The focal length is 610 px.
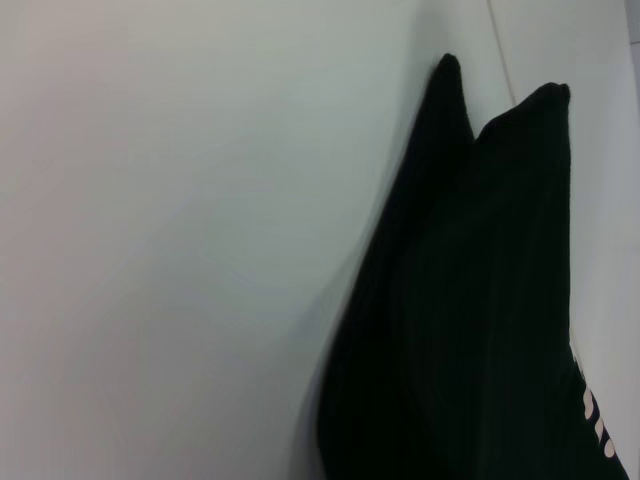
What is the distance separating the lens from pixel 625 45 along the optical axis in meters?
0.817

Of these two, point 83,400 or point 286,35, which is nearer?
point 83,400

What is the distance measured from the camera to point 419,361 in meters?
0.205

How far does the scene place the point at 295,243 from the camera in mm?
162

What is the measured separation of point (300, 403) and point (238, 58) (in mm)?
89

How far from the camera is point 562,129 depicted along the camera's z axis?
0.784 feet

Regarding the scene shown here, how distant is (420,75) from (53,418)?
185 millimetres

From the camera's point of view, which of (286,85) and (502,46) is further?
(502,46)

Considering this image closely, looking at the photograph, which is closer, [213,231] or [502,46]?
[213,231]

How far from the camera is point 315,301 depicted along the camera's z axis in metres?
0.169

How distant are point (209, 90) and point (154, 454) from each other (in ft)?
0.252

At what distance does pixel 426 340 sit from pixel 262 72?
0.109 meters

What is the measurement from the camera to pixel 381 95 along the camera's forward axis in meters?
0.207

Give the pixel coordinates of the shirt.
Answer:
(470, 300)

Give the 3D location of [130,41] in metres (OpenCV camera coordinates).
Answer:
(-0.034, -0.038, 0.116)

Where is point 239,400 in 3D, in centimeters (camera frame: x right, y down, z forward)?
(-1.7, 3.6, 14.1)

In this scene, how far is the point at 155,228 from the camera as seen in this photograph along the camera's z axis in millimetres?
120

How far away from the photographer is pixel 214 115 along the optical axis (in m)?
0.136

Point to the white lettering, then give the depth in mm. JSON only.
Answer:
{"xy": [599, 428], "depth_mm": 416}
